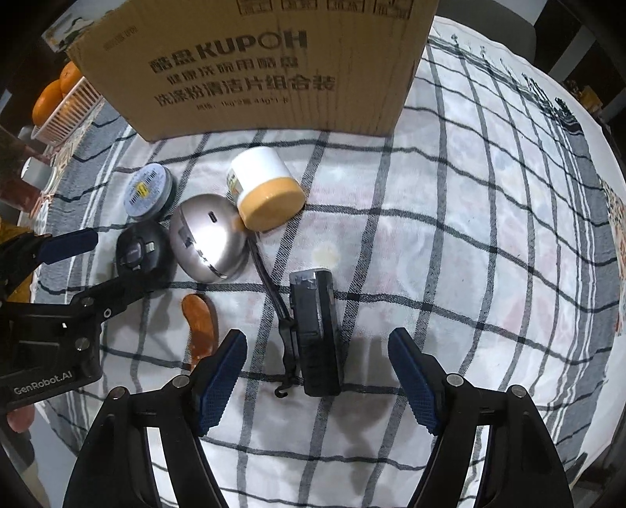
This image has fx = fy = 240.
I need the actual distance from the checked cloth located at (x=450, y=235) to the point at (x=347, y=129), not the on-screen one. A rough figure will do.

4 inches

which one is more distant the checked cloth located at (x=450, y=235) or the point at (x=193, y=390)

The checked cloth located at (x=450, y=235)

From where this photo was taken, how far away is the point at (x=347, y=129)? A rough figure will do.

6 inches

How far off is the point at (x=365, y=429) from whoever took this picture? A rough figure will do.

5 inches

quick q: the point at (x=189, y=96) farther from cam than the point at (x=158, y=349)?

No

what is distance of the point at (x=230, y=315) to the camera
A rough figure will do.

6 inches

